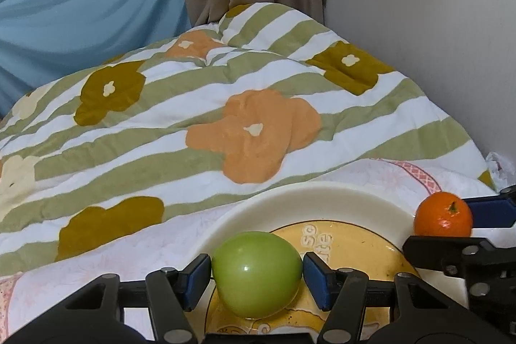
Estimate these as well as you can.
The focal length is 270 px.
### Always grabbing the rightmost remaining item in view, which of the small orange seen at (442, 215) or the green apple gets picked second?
the green apple

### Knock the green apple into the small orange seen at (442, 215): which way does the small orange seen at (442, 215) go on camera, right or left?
right

